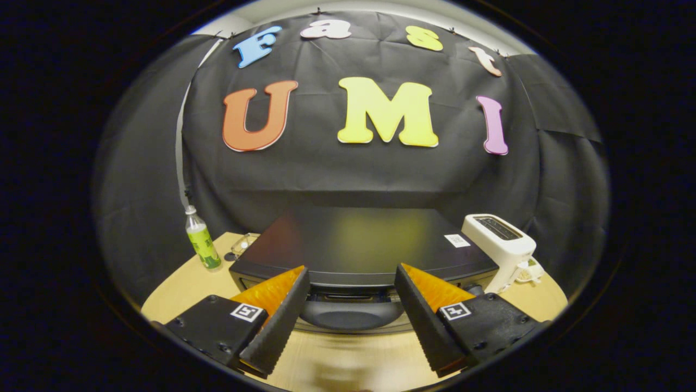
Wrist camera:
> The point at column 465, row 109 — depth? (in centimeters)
49.9 cm
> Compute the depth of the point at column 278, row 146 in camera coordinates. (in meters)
0.515 m
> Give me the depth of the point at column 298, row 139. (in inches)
20.2 in
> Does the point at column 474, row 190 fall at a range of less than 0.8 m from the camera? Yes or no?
Yes
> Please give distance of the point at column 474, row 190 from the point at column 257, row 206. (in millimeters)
804 mm
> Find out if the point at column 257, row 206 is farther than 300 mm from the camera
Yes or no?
Yes
